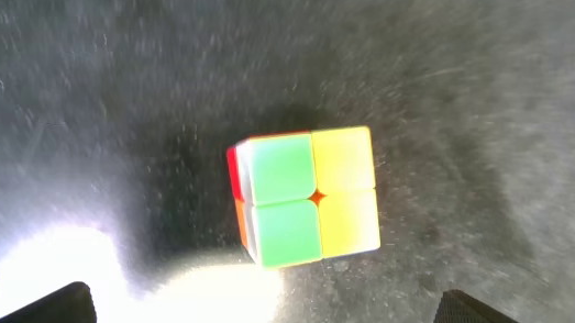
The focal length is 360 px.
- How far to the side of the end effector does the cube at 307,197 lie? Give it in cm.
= 1.5 to the right
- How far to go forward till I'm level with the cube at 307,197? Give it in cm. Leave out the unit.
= 4.8
